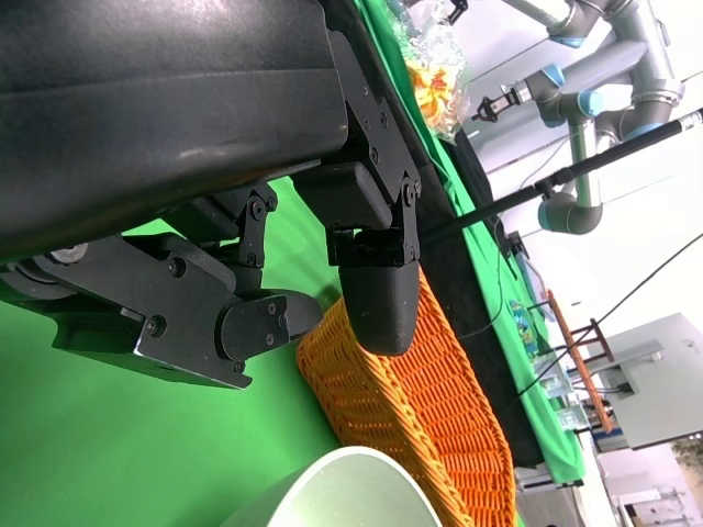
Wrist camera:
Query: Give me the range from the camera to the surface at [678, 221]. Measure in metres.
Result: 1.866 m from the camera.
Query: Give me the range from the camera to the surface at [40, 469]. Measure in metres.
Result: 0.178 m from the camera.
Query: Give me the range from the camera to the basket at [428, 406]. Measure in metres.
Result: 0.472 m from the camera.
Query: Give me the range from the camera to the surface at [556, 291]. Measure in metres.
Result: 2.053 m from the camera.
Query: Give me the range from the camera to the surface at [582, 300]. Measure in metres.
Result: 2.041 m from the camera.
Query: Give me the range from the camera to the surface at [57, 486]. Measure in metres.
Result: 0.181 m from the camera.
